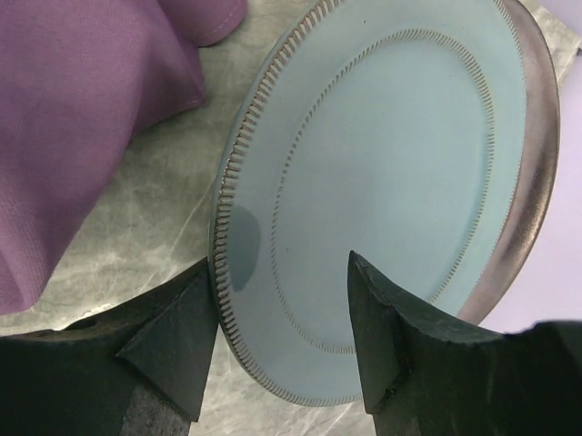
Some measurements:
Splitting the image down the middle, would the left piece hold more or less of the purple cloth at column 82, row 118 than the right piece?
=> more
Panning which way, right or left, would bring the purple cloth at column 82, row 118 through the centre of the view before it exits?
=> left
